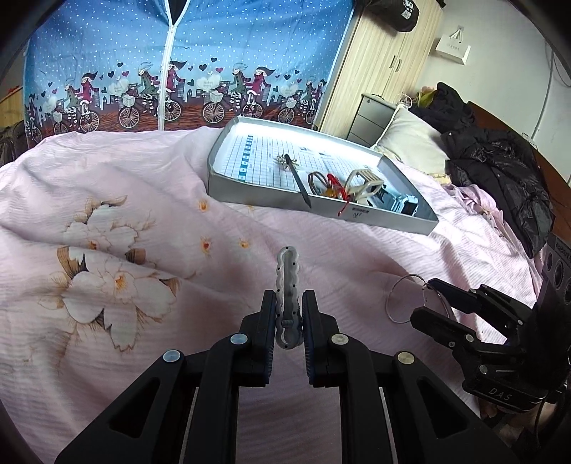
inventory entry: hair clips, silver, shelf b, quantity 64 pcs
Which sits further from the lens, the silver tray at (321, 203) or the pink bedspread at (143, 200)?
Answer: It would be the silver tray.
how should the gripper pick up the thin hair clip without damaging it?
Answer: grip it lightly by its sides near the middle and lift slowly so it doesn't bend or snap open.
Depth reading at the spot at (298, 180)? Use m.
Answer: 0.25 m from the camera.
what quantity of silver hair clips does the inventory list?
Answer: 64 pcs
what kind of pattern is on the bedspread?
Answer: it has a floral print with big pale flowers and brownish leaves.
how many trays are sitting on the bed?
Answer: there's just one tray on the bed.
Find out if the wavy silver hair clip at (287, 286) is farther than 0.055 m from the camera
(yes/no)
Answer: Yes
